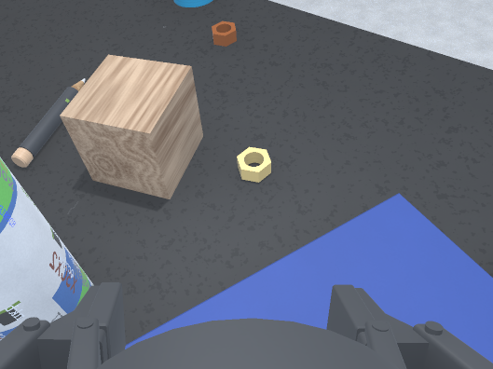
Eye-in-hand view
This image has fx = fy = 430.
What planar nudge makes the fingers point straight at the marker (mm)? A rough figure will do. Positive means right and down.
-121, -31

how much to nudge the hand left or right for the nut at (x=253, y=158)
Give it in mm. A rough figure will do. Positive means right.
26

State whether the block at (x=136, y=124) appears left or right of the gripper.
left

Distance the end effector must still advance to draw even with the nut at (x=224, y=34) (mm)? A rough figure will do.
255

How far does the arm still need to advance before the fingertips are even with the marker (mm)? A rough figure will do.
186

